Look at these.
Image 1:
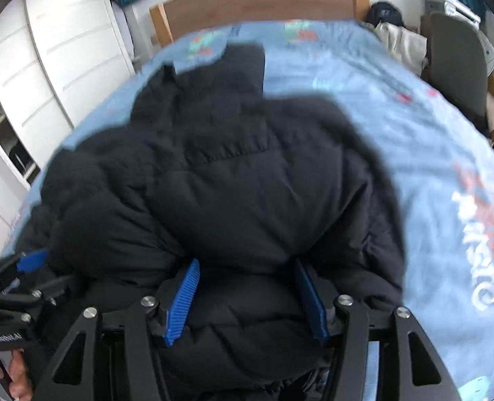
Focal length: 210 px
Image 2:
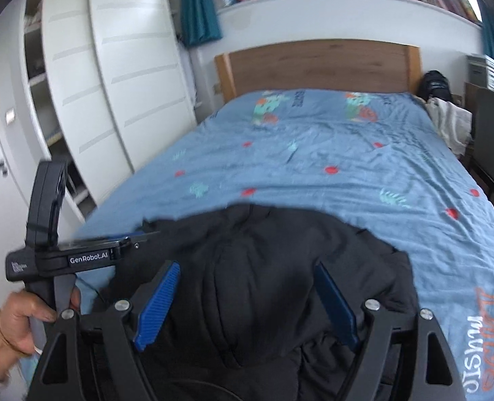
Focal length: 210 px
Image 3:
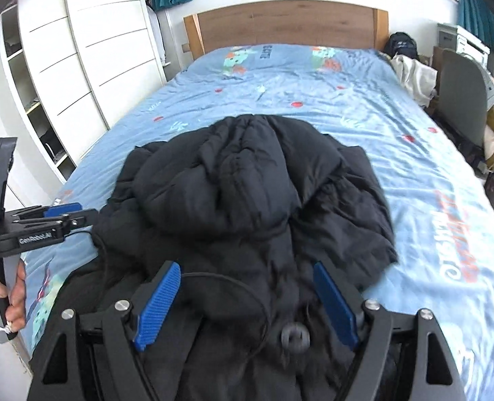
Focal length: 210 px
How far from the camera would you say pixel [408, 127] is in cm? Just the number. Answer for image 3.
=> 49.9
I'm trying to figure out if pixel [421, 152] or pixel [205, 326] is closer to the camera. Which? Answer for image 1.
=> pixel [205, 326]
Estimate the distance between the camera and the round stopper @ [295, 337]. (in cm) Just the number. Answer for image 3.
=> 17.3
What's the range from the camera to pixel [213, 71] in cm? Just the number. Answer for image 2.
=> 157.2
